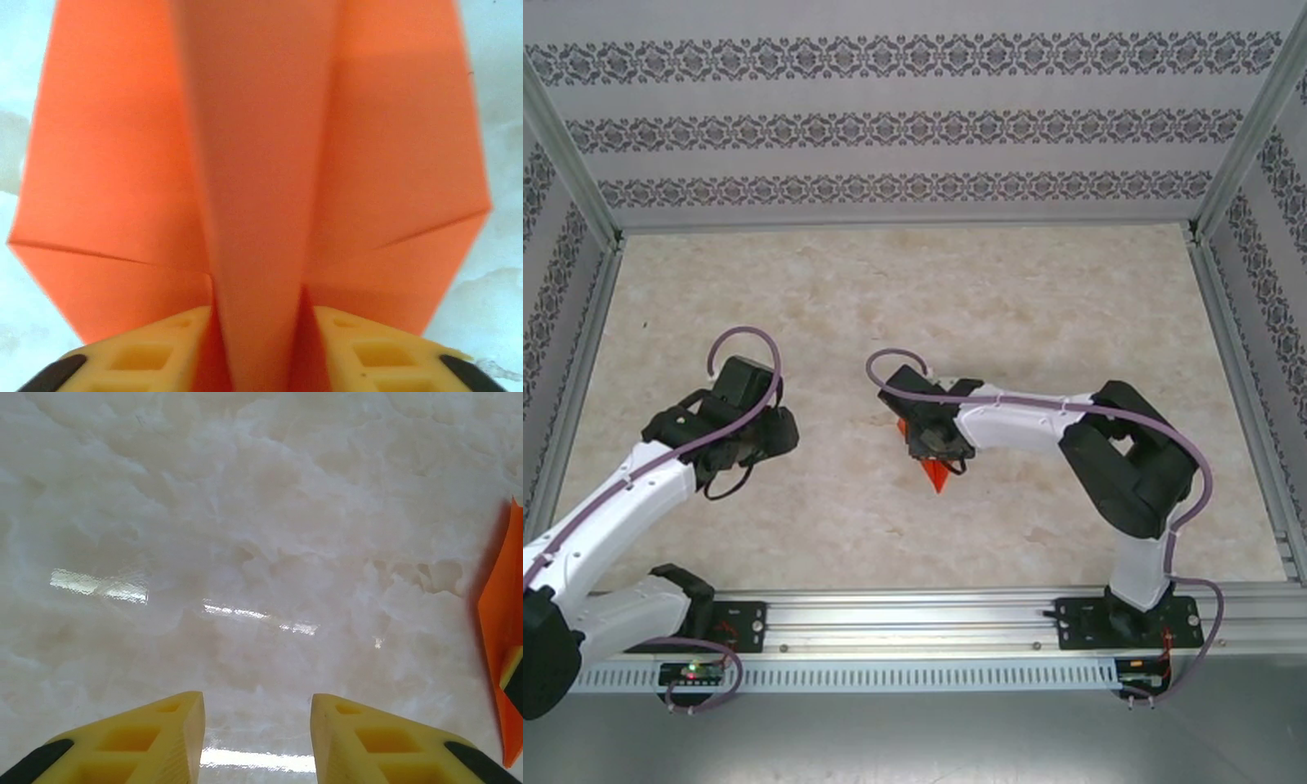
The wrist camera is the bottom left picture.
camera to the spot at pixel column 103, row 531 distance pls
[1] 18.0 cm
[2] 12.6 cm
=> [1]
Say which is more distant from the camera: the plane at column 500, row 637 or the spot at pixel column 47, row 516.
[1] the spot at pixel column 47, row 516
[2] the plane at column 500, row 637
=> [2]
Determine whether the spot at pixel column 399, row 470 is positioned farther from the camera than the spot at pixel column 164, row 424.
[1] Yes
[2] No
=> [1]
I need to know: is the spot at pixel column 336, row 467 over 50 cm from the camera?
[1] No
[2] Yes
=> [1]
